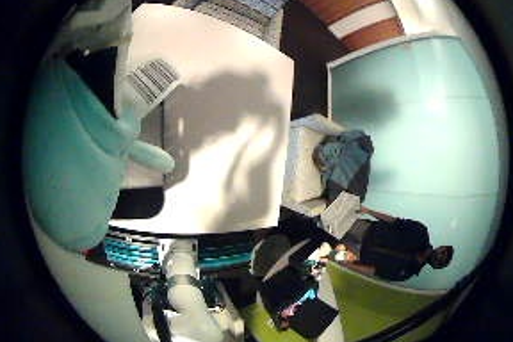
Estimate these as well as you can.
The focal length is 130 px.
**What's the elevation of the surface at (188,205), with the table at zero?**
0.0 centimetres

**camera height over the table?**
41.6 centimetres

